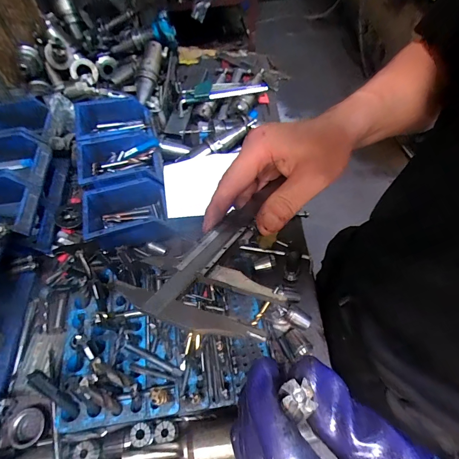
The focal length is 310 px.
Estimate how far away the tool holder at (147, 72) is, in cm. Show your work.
Edges: (156, 41), (141, 103)
True span ~ 15.8 cm
Span in the image = sqrt((156 - 141)**2 + (103 - 41)**2) = 64 px
Depth = focal length * true span / span in the image = 310 * 15.8 / 64 = 76.5 cm
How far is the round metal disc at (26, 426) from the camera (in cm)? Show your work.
Edges: (26, 408), (26, 448)
True span ~ 5.8 cm
Span in the image = 448 - 408 = 40 px
Depth = focal length * true span / span in the image = 310 * 5.8 / 40 = 45.0 cm
